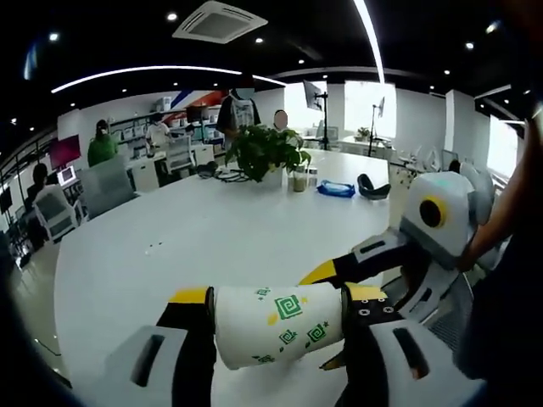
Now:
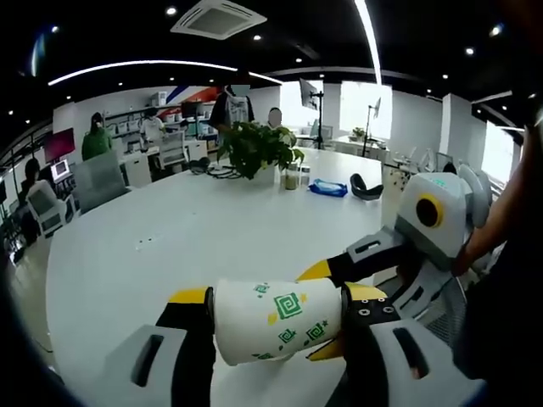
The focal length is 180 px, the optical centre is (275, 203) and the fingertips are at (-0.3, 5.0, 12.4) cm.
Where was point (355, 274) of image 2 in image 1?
[360, 274]
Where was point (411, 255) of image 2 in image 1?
[417, 256]
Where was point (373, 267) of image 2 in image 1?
[378, 267]
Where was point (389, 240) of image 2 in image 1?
[394, 240]
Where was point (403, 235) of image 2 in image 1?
[408, 235]
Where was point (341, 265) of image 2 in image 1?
[346, 266]
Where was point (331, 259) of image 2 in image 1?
[336, 260]
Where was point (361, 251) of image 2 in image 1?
[366, 251]
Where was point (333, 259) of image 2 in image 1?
[338, 260]
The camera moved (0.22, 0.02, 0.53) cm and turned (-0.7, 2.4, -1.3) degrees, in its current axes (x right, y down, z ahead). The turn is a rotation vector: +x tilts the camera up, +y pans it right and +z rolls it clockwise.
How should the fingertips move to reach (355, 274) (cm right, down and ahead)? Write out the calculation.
Same point in image 1: (360, 274)
Lens distortion: too large to triangulate
Depth by eye ≈ 14.6 cm
Right of the camera ≈ 7.4 cm
Down from the camera ≈ 6.6 cm
Offset = (right, down, depth) - fingertips = (7.4, 6.6, 14.6) - (-0.3, 5.0, 12.4) = (7.7, 1.6, 2.2) cm
Is that point where the fingertips would close? no
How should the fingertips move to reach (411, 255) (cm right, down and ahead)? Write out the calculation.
Same point in image 1: (417, 256)
Lens distortion: too large to triangulate
Depth by eye ≈ 13.4 cm
Right of the camera ≈ 13.4 cm
Down from the camera ≈ 5.2 cm
Offset = (right, down, depth) - fingertips = (13.4, 5.2, 13.4) - (-0.3, 5.0, 12.4) = (13.7, 0.2, 1.0) cm
Is that point where the fingertips would close? no
